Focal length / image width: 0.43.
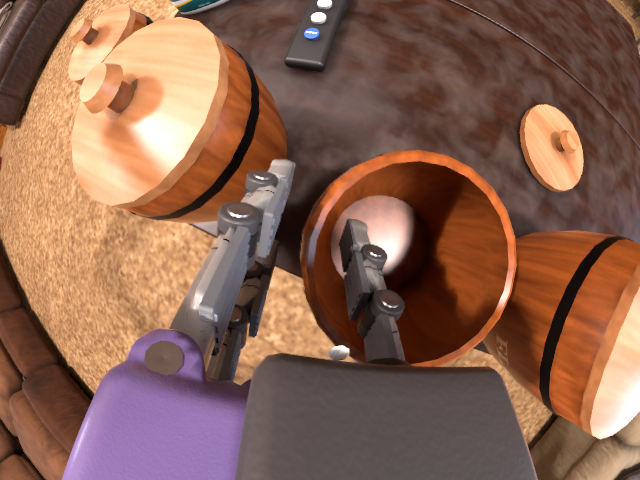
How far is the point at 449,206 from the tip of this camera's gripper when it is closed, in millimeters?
129

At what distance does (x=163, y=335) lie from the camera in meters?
0.04

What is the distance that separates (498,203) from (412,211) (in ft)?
0.53

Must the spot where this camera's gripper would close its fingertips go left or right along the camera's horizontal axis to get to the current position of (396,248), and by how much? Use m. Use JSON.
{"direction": "right", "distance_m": 0.087}

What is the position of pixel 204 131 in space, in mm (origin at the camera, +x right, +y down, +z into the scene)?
(-60, -57, 126)

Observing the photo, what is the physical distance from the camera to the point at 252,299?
0.13 meters

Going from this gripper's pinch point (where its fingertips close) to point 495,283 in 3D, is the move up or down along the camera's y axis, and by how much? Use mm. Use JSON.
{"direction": "down", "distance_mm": 25}

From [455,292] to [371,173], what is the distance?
118 millimetres

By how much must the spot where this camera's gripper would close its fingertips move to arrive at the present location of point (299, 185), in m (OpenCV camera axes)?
(-0.019, -0.062, 0.145)

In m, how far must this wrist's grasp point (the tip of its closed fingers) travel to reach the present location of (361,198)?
0.15

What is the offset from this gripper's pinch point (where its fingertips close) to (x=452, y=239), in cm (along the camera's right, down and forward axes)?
(12.6, -0.2, 7.6)

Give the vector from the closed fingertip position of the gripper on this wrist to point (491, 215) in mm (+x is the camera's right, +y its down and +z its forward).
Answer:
(105, -16, -17)

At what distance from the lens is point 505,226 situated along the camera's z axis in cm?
12.4

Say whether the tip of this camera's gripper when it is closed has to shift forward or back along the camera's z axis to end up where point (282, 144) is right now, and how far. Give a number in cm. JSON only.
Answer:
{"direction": "forward", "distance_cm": 7.9}

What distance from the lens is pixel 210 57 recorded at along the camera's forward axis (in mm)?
120

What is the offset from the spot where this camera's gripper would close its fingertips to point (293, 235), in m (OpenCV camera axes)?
(-0.025, -0.006, 0.149)

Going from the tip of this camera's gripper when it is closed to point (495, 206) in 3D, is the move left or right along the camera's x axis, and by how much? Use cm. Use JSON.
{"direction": "right", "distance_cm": 9.8}

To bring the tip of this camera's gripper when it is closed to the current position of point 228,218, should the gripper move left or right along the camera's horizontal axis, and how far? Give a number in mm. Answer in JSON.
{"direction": "left", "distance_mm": 25}

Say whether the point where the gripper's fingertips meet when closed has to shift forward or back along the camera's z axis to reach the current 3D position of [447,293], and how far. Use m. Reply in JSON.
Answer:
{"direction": "forward", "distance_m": 0.060}
